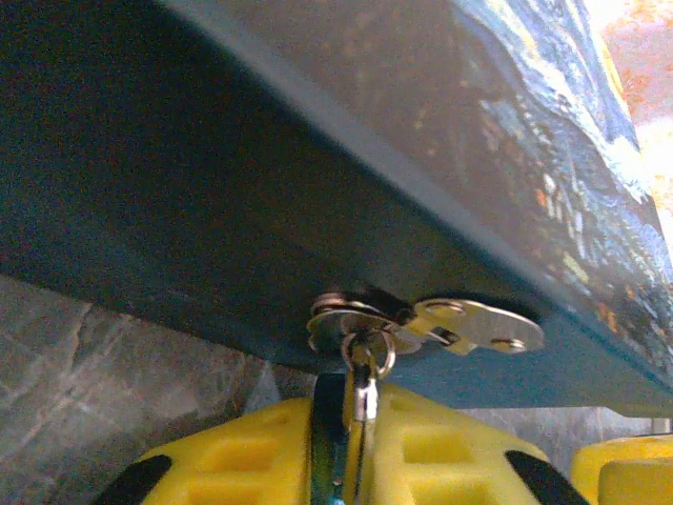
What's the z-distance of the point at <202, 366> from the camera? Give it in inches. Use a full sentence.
From where the picture was taken, the point at <202, 366> is about 3.7 inches away.
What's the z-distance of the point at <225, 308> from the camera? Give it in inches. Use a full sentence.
From where the picture was taken, the point at <225, 308> is about 3.0 inches away.
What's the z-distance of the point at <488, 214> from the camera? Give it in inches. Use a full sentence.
From where the picture was taken, the point at <488, 214> is about 2.0 inches away.
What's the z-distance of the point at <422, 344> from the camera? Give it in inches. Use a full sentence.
From where the picture was taken, the point at <422, 344> is about 2.9 inches away.
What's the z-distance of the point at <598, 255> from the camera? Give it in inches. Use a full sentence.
From where the picture was taken, the point at <598, 255> is about 2.8 inches away.
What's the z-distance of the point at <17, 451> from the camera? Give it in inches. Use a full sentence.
From where the picture was taken, the point at <17, 451> is about 2.7 inches away.
